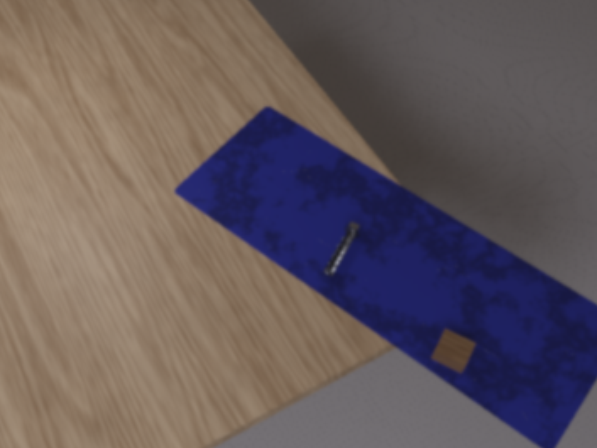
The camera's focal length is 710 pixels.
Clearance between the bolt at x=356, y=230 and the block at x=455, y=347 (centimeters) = 18
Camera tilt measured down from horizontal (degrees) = 56
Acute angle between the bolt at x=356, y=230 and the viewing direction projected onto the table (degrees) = 25
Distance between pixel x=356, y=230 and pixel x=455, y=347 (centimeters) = 23
